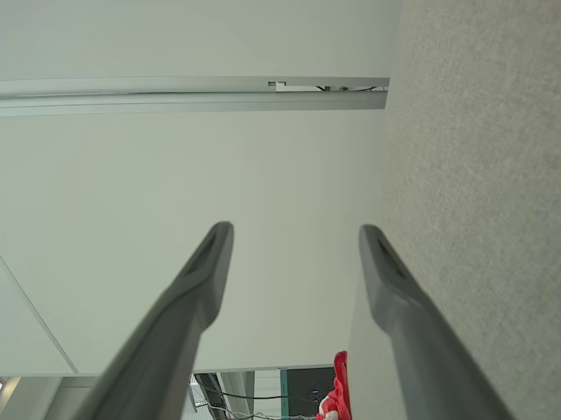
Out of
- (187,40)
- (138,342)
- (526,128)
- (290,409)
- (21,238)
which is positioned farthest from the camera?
(290,409)

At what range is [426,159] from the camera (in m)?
0.241

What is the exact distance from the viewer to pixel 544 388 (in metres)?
0.131

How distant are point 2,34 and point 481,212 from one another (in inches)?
32.34

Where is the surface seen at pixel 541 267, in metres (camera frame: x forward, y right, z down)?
(0.132, 0.115, 0.025)

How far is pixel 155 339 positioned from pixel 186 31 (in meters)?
0.654

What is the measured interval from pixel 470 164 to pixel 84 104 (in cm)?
73.3

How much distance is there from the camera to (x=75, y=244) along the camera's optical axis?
0.870m

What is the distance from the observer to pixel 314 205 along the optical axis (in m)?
0.805

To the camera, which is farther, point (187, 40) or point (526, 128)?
point (187, 40)

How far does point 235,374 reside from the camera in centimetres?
140.5

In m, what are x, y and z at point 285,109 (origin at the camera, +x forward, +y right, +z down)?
(0.678, 0.010, -0.211)

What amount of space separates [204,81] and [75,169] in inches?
14.55

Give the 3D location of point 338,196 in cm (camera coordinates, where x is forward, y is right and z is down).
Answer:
(78.9, 14.3, -3.5)

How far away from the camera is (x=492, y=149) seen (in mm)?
162

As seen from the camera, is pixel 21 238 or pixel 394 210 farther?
pixel 21 238

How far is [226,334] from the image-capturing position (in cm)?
108.2

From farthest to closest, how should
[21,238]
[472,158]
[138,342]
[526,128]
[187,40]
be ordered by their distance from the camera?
[21,238]
[187,40]
[472,158]
[526,128]
[138,342]

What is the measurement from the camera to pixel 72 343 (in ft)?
3.659

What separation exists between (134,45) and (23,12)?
0.192 metres

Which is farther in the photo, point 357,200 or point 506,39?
point 357,200

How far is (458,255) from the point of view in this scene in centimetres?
19.6

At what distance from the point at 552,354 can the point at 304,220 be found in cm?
70.7
